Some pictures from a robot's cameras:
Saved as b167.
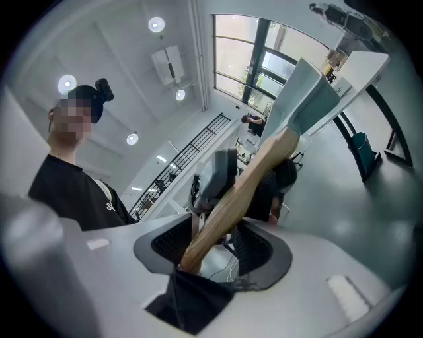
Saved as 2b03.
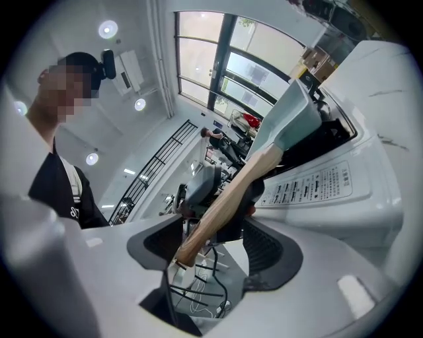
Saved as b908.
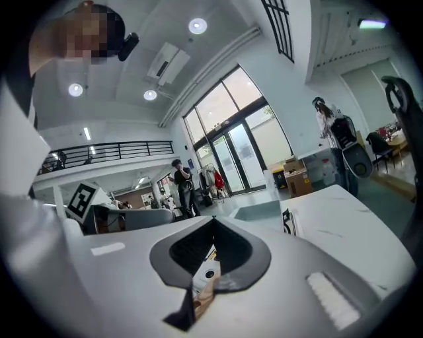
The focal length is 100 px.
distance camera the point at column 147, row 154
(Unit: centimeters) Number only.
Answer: 429
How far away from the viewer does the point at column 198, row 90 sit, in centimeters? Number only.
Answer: 369
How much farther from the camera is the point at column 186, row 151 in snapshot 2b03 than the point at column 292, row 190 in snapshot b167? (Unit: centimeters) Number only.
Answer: 344
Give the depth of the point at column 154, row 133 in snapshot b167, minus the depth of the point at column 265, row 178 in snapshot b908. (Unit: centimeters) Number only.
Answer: 266
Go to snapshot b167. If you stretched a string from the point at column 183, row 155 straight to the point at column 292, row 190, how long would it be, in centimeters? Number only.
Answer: 504
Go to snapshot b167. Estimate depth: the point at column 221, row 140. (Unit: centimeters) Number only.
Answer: 521
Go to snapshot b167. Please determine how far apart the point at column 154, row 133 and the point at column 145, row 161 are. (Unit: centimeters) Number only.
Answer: 198
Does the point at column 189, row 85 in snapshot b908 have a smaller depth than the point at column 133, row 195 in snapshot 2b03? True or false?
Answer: True
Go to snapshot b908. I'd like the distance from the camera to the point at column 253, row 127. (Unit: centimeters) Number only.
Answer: 308
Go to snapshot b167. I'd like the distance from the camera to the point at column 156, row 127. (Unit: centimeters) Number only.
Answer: 552
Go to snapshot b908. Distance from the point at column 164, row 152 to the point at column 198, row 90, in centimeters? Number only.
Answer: 346
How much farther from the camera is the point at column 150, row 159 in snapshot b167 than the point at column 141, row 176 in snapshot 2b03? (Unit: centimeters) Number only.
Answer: 170
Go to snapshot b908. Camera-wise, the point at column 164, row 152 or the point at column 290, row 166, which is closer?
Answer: point at column 290, row 166
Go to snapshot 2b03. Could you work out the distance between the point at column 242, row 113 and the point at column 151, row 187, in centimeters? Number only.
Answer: 477
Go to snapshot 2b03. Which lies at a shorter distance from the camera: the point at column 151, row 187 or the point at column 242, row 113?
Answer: point at column 242, row 113
